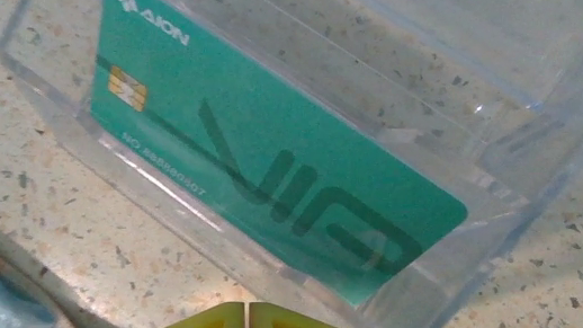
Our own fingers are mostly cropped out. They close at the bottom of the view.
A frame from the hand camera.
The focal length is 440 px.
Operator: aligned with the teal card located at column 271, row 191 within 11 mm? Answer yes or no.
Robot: No.
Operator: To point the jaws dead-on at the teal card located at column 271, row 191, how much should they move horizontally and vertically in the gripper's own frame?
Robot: 6 mm right, then 23 mm up.
